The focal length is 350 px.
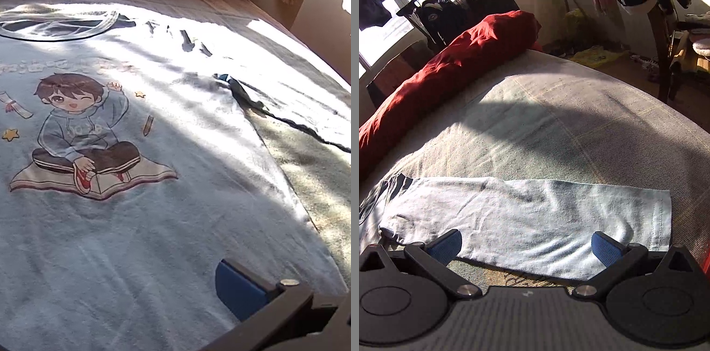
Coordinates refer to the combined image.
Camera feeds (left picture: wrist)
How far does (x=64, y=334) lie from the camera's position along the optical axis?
17.1 centimetres

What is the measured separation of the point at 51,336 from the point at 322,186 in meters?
0.311

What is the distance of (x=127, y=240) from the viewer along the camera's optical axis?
0.228 m

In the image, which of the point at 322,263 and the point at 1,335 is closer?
the point at 1,335

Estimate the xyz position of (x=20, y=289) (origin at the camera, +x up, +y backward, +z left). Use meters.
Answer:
(-0.067, -0.179, 0.088)

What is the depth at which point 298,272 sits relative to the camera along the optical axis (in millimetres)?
261

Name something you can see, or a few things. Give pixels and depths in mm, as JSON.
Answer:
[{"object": "light blue long-sleeved shirt", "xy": [71, 218], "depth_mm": 225}]

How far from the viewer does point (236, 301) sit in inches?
5.01

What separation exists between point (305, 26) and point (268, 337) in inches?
81.47

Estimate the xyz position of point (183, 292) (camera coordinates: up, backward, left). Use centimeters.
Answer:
(-7.5, -21.6, -0.7)

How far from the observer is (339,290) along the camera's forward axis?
0.859 feet

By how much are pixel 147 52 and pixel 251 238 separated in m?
0.268

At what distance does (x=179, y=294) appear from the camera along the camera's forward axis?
214 millimetres

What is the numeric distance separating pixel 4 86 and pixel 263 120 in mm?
286

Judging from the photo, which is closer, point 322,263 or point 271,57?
point 322,263

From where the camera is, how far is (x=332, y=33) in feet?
5.333

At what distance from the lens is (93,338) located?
17.5cm
